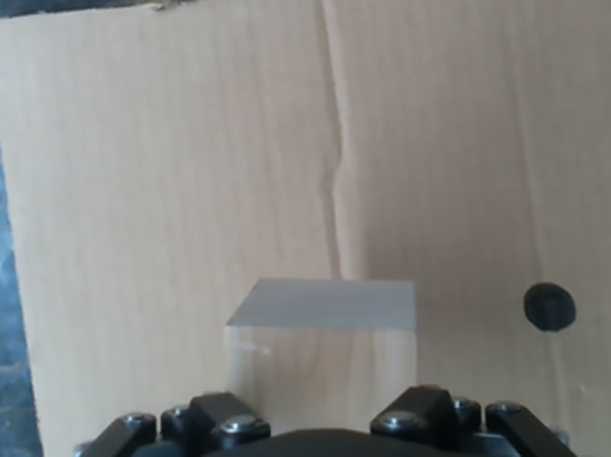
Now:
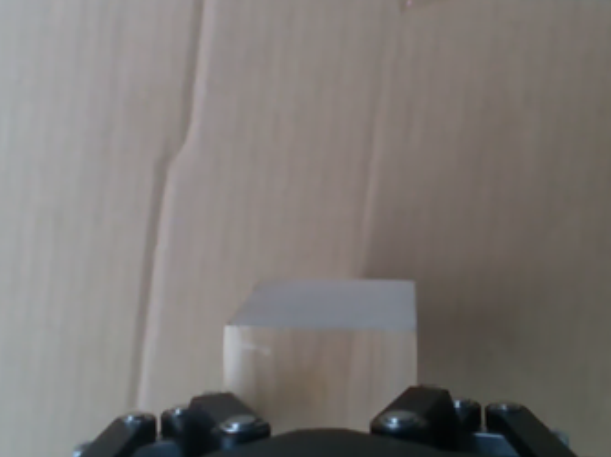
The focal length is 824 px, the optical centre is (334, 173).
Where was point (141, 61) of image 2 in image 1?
[282, 92]
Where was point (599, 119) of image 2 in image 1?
out of view
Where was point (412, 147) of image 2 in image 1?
[557, 106]
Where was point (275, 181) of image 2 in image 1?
[435, 172]
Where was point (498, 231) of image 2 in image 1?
out of view
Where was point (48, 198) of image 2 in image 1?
[227, 243]
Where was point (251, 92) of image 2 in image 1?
[391, 94]
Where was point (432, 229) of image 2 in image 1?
[596, 178]
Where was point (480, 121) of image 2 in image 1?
out of view
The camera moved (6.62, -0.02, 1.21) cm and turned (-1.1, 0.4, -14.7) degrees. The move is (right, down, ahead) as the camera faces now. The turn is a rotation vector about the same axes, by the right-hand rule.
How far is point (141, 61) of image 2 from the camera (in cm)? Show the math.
In image 1: (282, 92)
Lens distortion: small
Corrected for the turn = (282, 92) rotated by (1.1, -0.4, 14.7) degrees = (301, 65)
Shift in x = 301 − 141 = 160 px
Pixels from centre = 301 − 334 = -33 px
Depth = (focal length × move right − pixels from centre × move ahead) ÷ shift = (824 × 6.62 − (-33) × 1.21) ÷ 160 = (5454.88 − (-39.93)) ÷ 160 = 5494.81 ÷ 160 = 34.3 cm
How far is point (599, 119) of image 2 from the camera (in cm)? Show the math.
In image 1: out of view, so can't triangulate
Estimated depth ≈ 34.4 cm
